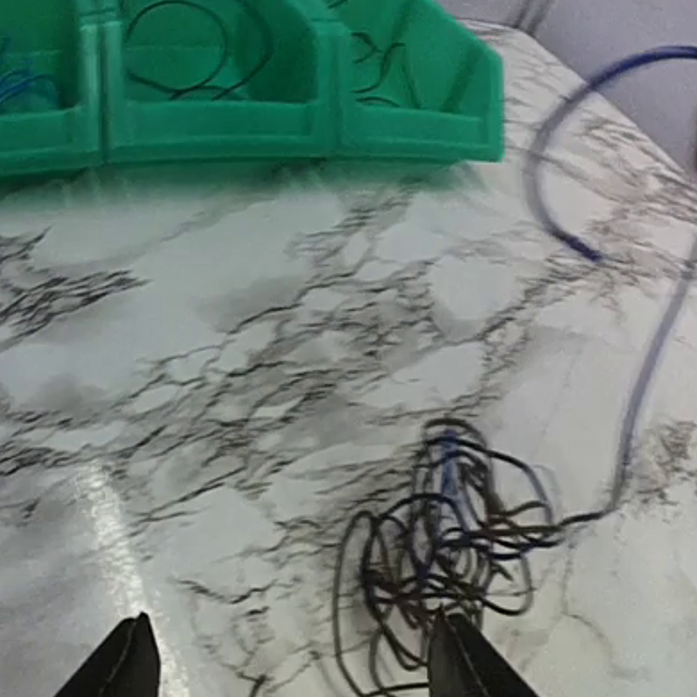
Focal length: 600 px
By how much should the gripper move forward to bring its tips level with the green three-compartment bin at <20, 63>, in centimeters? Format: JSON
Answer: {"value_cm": 33.1}
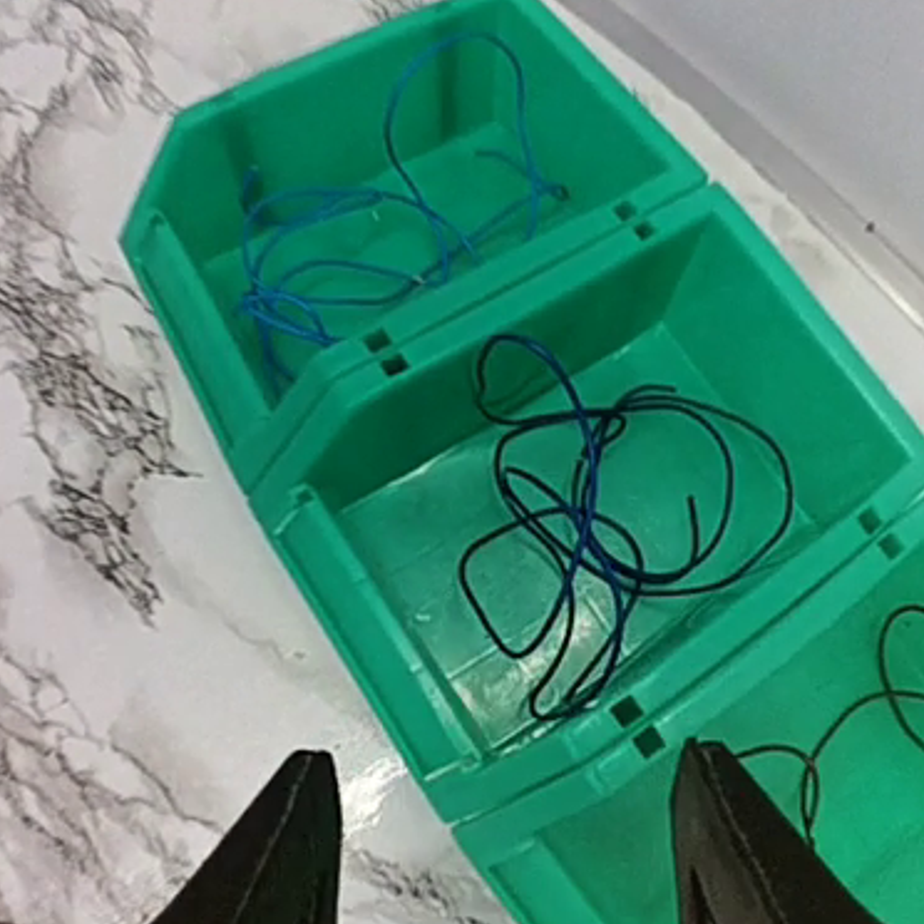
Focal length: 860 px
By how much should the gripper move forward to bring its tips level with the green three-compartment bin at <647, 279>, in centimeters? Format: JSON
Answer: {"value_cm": 20.4}
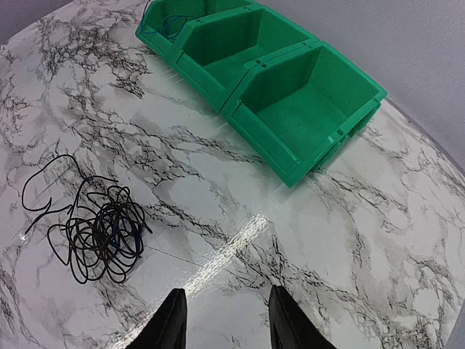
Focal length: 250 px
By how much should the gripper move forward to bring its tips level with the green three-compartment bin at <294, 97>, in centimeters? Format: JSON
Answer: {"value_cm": 29.9}
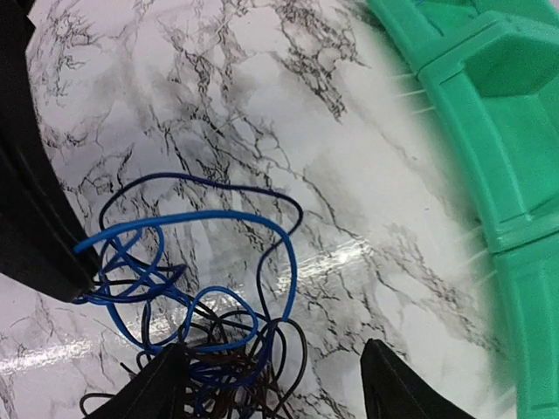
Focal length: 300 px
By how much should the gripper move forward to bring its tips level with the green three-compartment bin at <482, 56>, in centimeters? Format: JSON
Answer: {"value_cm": 10.0}
